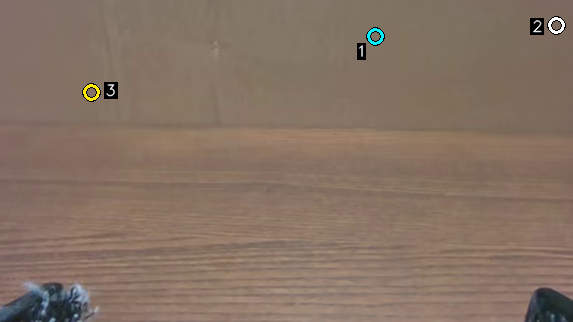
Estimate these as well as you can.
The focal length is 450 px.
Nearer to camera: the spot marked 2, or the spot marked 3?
The closer one is the spot marked 2.

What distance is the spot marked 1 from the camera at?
57.4 cm.

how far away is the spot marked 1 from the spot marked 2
Best guess: 22.4 cm.

